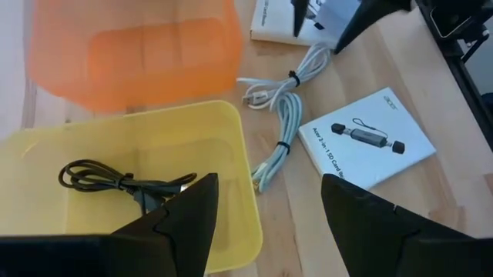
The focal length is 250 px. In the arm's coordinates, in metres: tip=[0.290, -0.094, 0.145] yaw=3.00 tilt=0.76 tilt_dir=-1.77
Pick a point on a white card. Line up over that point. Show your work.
White card: pixel (366, 138)
Where the gripper would land: (256, 212)
Gap right in the picture: about 0.117 m
Gap up in the picture: about 0.078 m
Picture right, in the arm's axes = (cos(yaw), sin(yaw)) = (cos(3.00), sin(3.00)) = (-0.990, 0.141)
Picture up, in the arm's axes = (-sin(yaw), cos(yaw)) = (-0.141, -0.990)
Move = gap right * picture right + gap up * picture up = 0.117 * (-0.990, 0.141) + 0.078 * (-0.141, -0.990) = (-0.127, -0.061) m
New position = tip + move = (0.290, -0.094) + (-0.127, -0.061) = (0.163, -0.155) m
Length of the move = sqrt((-0.127)^2 + (-0.061)^2) = 0.141 m
Already lined up (within 0.02 m)? 0.141 >= 0.02, so no
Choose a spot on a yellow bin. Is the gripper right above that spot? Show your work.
Yellow bin: pixel (230, 161)
Where the gripper would land: (256, 212)
Gap right in the picture: about -0.021 m
Gap up in the picture: about 0.057 m
Picture right, in the arm's axes = (cos(yaw), sin(yaw)) = (cos(3.00), sin(3.00)) = (-0.990, 0.141)
Picture up, in the arm's axes = (-sin(yaw), cos(yaw)) = (-0.141, -0.990)
Move = gap right * picture right + gap up * picture up = -0.021 * (-0.990, 0.141) + 0.057 * (-0.141, -0.990) = (0.013, -0.059) m
New position = tip + move = (0.290, -0.094) + (0.013, -0.059) = (0.303, -0.153) m
Length of the move = sqrt(0.013^2 + (-0.059)^2) = 0.060 m
Lined up (within 0.02 m)? 0.060 >= 0.02, so no
